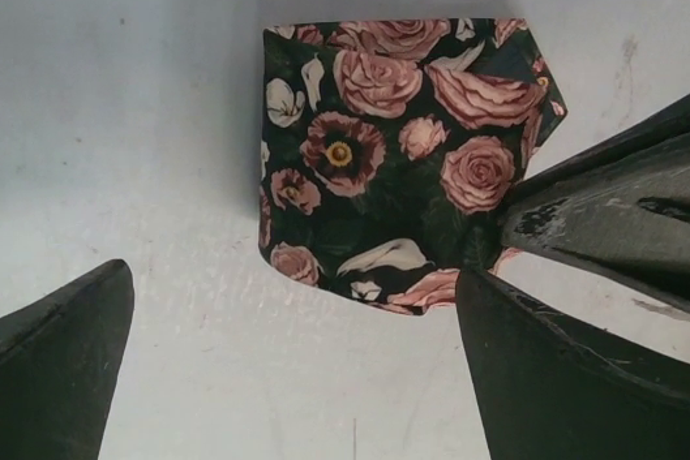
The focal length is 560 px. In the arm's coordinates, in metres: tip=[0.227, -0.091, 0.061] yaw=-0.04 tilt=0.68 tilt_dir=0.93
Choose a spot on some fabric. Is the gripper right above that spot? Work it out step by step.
Fabric: at (415, 104)
Where the gripper would land: (258, 247)
Error right in the image ≈ 0.034 m
Error up in the image ≈ 0.043 m
Image right, in the arm's axes = (cos(yaw), sin(yaw)) = (cos(-0.04), sin(-0.04)) = (0.999, -0.040)
Image up, in the arm's axes = (-sin(yaw), cos(yaw)) = (0.040, 0.999)
Move = error right × image right + error up × image up = 0.034 × (0.999, -0.040) + 0.043 × (0.040, 0.999) = (0.036, 0.042) m
Target = tip + move = (0.227, -0.091) + (0.036, 0.042) = (0.263, -0.049) m
Length of the move = √(0.036² + 0.042²) = 0.055 m
Lined up (within 0.02 m)? 0.055 ≥ 0.02, so no
